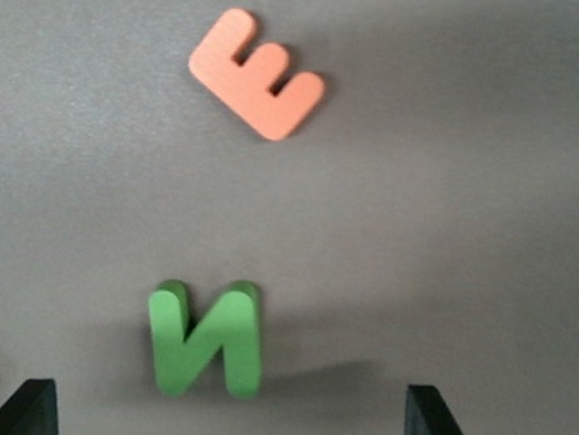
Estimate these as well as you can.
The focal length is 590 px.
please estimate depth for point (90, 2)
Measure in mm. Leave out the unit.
153

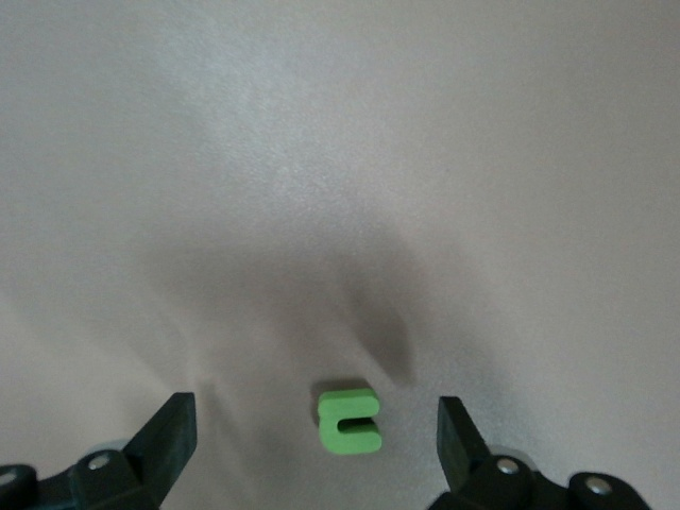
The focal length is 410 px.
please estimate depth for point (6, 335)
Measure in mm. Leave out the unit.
164

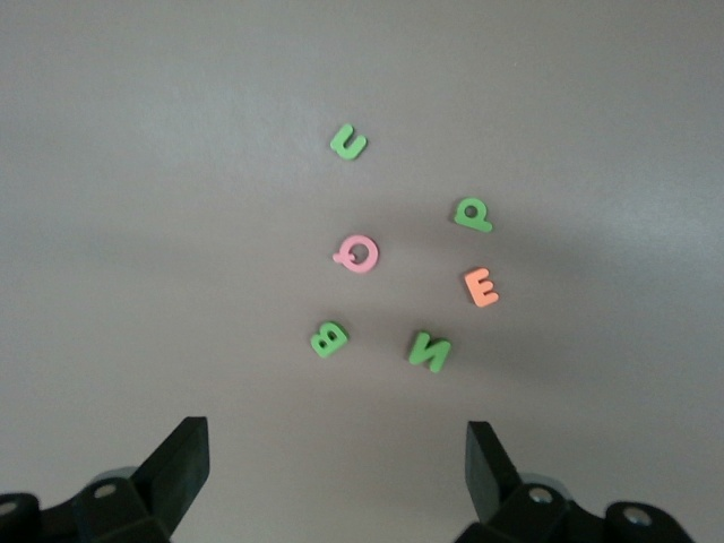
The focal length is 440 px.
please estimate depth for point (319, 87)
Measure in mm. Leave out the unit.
362

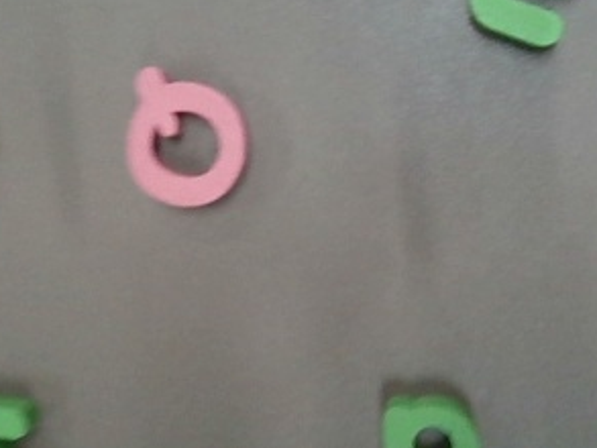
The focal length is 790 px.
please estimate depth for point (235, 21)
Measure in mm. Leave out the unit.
209

